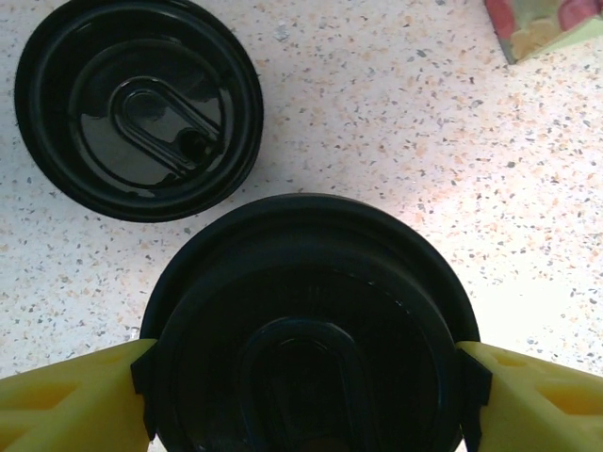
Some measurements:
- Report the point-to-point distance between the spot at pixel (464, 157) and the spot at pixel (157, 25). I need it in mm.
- around 156 millimetres
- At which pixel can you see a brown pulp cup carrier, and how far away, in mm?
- no brown pulp cup carrier visible
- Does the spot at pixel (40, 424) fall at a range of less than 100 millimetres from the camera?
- yes
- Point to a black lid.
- (306, 273)
